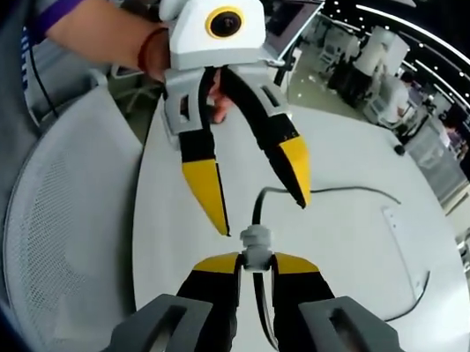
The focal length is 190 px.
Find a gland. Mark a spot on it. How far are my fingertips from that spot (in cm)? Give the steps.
Where the fingertips would meet: at (256, 249), depth ~ 12.5 cm
Gland: at (257, 245), depth ~ 10.6 cm
Forward = object depth - fingertip depth = 10.6 - 12.5 = -1.9 cm
Right of the fingertips ~ 0.0 cm
Down from the fingertips ~ -1.2 cm
Distance = sqrt(forward**2 + right**2 + down**2) = sqrt((-1.9)**2 + 0.0**2 + (-1.2)**2) = 2.2 cm
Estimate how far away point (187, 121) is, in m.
0.122
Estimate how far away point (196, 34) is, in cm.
10.0
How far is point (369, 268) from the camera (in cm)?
28.6
